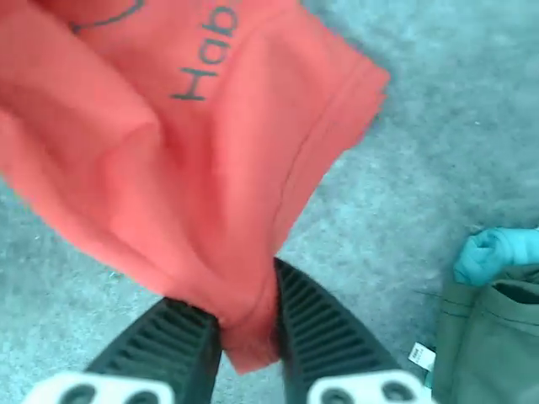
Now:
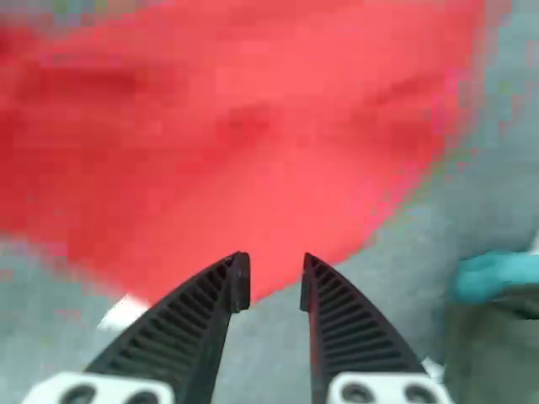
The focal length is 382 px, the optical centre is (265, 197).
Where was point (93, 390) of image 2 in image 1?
on the gripper
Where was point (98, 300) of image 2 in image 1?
[78, 277]
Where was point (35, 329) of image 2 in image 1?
[16, 305]
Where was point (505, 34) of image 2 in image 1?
out of view
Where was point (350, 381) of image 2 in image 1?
on the gripper
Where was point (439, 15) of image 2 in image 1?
out of view
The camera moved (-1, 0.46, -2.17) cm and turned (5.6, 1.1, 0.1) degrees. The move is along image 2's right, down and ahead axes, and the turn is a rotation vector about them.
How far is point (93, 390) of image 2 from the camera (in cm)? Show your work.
In image 1: it moves with the camera, so can't triangulate
Depth: about 7.2 cm
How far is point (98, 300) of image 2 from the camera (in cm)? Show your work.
In image 1: (78, 277)
Lens distortion: small
With the camera's turn undone = (78, 277) rotated by (-5.6, -1.1, -0.1) degrees = (64, 318)
Parallax in x = 64 - 98 = -34 px
Pixels from centre = 64 - 265 = -201 px
Depth = (focal length * move right - pixels from centre * move ahead) / parallax = (382 * (-1) - (-201) * (-2.17)) / (-34) = (-382 - 436.17) / (-34) = -818.17 / (-34) = 24.1 cm
